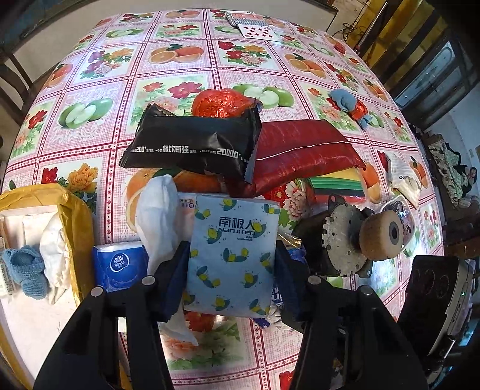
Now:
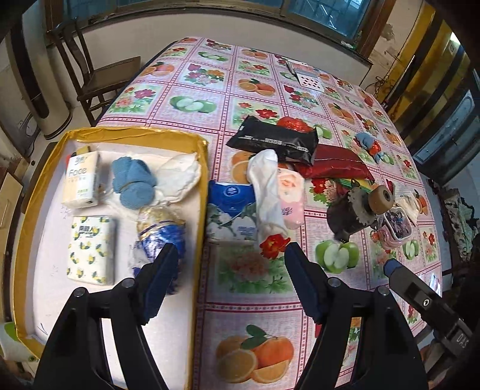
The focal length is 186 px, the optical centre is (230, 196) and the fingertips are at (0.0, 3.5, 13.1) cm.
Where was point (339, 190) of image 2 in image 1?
[310, 197]
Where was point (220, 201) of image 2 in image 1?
[107, 282]
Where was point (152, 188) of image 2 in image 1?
[40, 275]
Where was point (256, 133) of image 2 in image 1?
[150, 137]
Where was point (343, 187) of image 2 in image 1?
[317, 193]
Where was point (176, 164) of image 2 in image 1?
[49, 237]
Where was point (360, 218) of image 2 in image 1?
[342, 268]
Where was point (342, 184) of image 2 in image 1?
[314, 187]
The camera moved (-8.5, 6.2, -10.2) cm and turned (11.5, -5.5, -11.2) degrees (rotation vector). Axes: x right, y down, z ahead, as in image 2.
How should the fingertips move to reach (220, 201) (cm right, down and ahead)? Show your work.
In image 1: (107, 282)
Lens distortion: too large to triangulate
Estimated depth: about 20.5 cm
Right of the camera = (x - centre x) * depth / focal length = (220 - 230) * 20.5 / 186 = -1.1 cm
Down from the camera = (y - centre y) * depth / focal length = (201 - 196) * 20.5 / 186 = 0.6 cm
Offset = (right, down, depth) - fingertips = (-1.1, 0.6, 20.5) - (0.0, 3.5, 13.1) = (-1.1, -2.9, 7.4) cm
Between the fingers? no
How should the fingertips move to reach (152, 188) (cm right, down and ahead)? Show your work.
In image 1: (40, 275)
Lens distortion: too large to triangulate
Estimated depth: about 19.0 cm
Right of the camera: about -8.6 cm
Down from the camera: about -0.9 cm
Offset = (right, down, depth) - fingertips = (-8.6, -0.9, 19.0) - (0.0, 3.5, 13.1) = (-8.6, -4.4, 5.9) cm
Between the fingers? no
